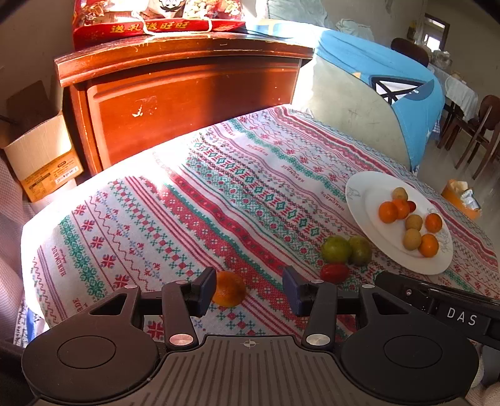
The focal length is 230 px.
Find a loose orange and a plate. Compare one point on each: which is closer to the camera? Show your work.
Loose orange: pixel (229, 292), depth ≈ 17.2 cm
Plate: pixel (359, 212), depth ≈ 27.9 cm
Depths: 17.2 < 27.9
Closer: loose orange
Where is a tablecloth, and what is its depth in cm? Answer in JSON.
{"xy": [187, 199], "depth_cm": 26.2}
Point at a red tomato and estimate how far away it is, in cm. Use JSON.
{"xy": [334, 272], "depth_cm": 20.9}
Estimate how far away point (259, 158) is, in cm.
33.2
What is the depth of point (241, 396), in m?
0.041
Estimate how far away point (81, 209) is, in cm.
22.1
